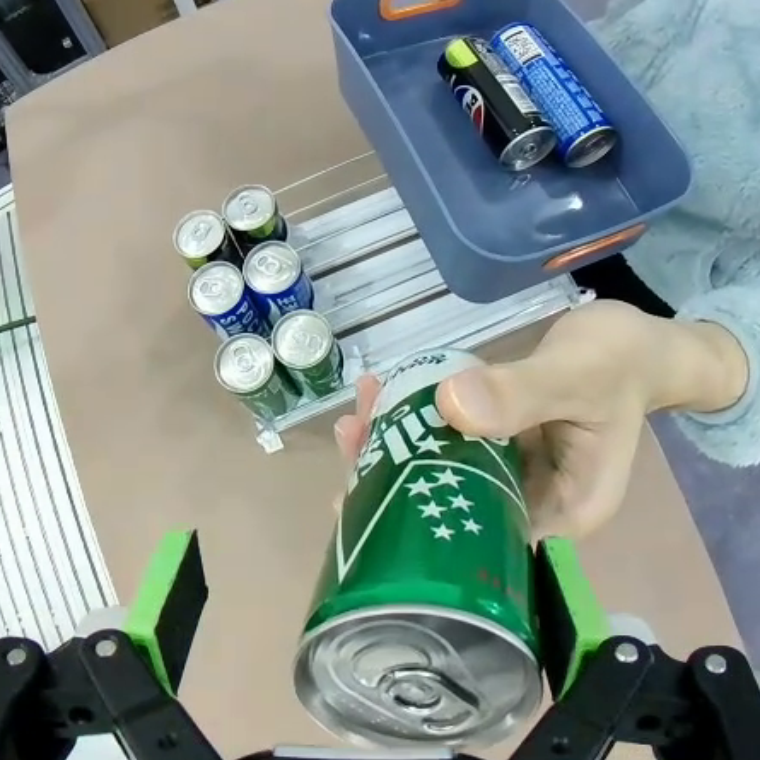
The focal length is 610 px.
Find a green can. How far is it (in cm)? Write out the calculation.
Pixel: (245, 369)
Opposite edges: (229, 392), (274, 365)
Size in the image = sqrt((274 - 229)^2 + (392 - 365)^2) = 52 px
Actual size: about 4.4 cm
Depth = focal length * actual size / size in the image = 610 * 4.4 / 52 = 51.6 cm
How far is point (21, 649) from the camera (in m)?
0.088
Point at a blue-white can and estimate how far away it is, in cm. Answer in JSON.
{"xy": [583, 127], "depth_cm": 41.5}
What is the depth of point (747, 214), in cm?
43.6
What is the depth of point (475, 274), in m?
0.391
